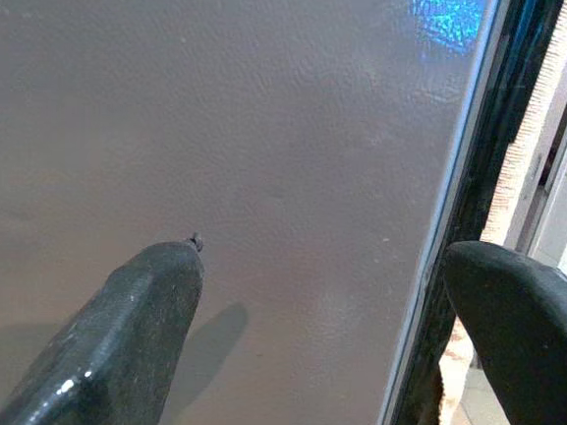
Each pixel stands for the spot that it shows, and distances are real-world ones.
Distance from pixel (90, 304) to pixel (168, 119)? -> 13.0cm
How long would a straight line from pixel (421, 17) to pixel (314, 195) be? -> 8.9cm
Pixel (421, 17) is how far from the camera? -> 16.8cm
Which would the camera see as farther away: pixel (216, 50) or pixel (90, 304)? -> Pixel (216, 50)
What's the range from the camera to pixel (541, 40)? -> 17.0cm
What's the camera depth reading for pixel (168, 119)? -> 18.2cm
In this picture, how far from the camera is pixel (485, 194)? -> 19.3cm
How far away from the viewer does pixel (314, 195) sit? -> 19.3cm
